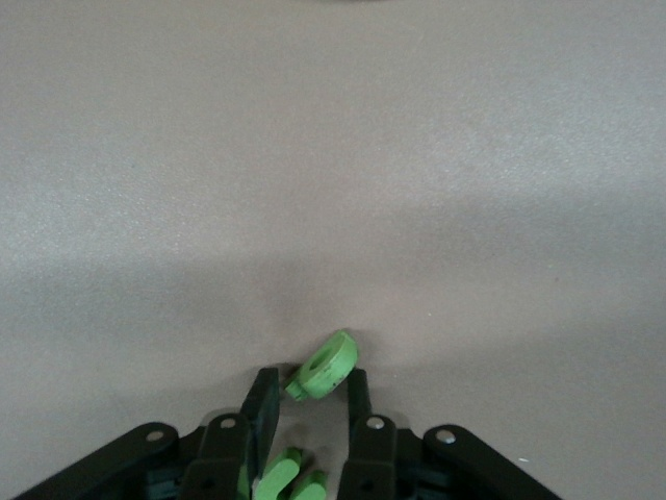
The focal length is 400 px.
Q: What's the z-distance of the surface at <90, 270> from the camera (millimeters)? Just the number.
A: 158
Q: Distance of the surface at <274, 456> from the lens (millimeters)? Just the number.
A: 163
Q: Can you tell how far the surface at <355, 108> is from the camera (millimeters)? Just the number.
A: 153
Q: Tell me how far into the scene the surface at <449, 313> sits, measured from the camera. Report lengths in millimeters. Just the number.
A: 158
